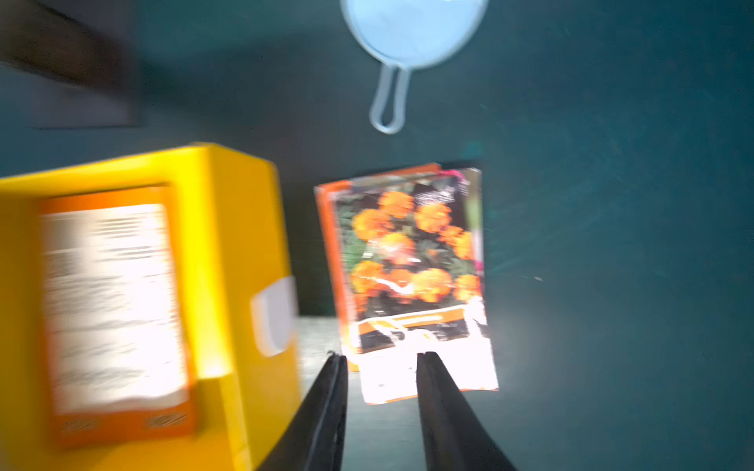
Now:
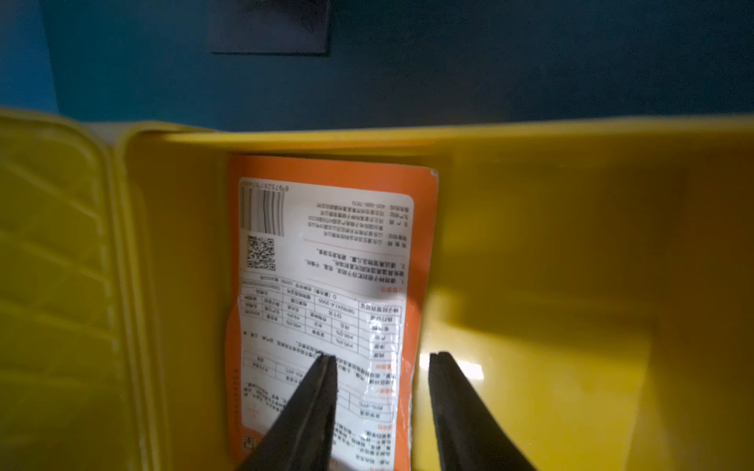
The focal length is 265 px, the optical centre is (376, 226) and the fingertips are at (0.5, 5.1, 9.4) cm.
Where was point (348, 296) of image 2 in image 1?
[131, 274]
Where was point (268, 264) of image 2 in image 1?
[65, 272]
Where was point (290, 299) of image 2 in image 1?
[87, 293]
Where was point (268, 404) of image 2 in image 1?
[78, 384]
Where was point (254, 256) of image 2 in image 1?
[53, 269]
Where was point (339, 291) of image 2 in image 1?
[123, 273]
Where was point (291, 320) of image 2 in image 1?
[89, 308]
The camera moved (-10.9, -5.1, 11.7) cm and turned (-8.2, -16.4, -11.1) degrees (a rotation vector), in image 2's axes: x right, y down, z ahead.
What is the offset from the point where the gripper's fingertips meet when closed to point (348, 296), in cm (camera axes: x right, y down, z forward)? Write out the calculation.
Match in image 1: (131, 274)
Lens distortion: small
Without the rotation = (131, 274) rotated by (8.2, 16.4, 11.1) degrees = (245, 198)
Shift in x = 245 - 348 = -103 px
Pixels from centre = 245 - 376 = -131 px
Depth = (focal length × move right - pixels from centre × move ahead) / shift = (265 × (-10.9) - (-131) × 11.7) / (-103) = (-2888.5 - (-1532.7)) / (-103) = -1355.8 / (-103) = 13.2 cm
Right of the camera ≈ -1.4 cm
Down from the camera ≈ 3.3 cm
Offset = (right, down, depth) - fingertips = (-1.4, 3.3, 13.2) - (0.5, 5.1, 9.4) = (-1.9, -1.8, 3.8) cm
Between the fingers? no
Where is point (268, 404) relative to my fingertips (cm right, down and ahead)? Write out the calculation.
Match in image 1: (78, 384)
Lens distortion: small
Without the rotation = (78, 384) rotated by (8.2, 16.4, 11.1) degrees = (206, 271)
Shift in y = 271 - 404 = -133 px
Pixels from centre = 271 - 226 = 45 px
Depth = (focal length × move down - pixels from centre × move ahead) / shift = (265 × (-5.1) - 45 × 11.7) / (-133) = (-1351.5 - 526.5) / (-133) = -1878 / (-133) = 14.1 cm
Right of the camera ≈ -5.8 cm
Down from the camera ≈ 8.9 cm
Offset = (right, down, depth) - fingertips = (-5.8, 8.9, 14.1) - (0.5, 5.1, 9.4) = (-6.3, 3.8, 4.7) cm
Between the fingers? no
